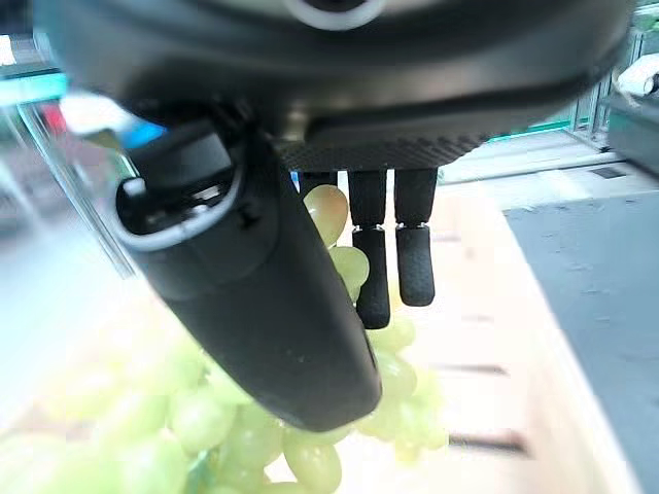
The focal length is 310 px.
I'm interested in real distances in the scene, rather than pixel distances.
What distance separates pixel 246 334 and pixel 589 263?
0.440 meters

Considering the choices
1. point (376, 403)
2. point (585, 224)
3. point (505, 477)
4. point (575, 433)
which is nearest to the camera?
point (376, 403)

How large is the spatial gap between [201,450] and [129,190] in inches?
3.54

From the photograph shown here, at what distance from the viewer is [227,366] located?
0.067m

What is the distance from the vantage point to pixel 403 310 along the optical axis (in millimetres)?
153

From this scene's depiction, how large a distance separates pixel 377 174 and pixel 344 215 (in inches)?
0.87

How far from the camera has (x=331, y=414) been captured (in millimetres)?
78

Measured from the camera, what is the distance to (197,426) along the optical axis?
0.107m

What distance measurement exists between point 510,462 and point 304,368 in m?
0.240

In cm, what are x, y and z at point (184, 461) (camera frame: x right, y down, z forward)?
(-5.2, 7.5, 11.2)

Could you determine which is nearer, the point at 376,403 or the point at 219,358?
the point at 219,358

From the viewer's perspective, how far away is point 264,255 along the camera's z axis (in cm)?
5.4

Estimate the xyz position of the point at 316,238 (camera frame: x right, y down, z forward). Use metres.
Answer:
(-0.002, -0.004, 0.064)

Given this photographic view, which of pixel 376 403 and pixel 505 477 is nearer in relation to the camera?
pixel 376 403

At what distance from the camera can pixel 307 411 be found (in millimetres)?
76

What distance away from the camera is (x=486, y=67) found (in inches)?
1.82

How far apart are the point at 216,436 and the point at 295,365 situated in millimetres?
61

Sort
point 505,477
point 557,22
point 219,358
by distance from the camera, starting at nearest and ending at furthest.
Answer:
point 557,22 → point 219,358 → point 505,477

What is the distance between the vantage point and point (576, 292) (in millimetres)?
333

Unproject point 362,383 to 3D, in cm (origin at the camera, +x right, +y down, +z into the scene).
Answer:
(0.9, 3.3, 7.9)

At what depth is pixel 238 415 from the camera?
0.342ft

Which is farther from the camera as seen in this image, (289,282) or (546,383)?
(546,383)

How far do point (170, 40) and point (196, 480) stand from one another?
13.4 centimetres
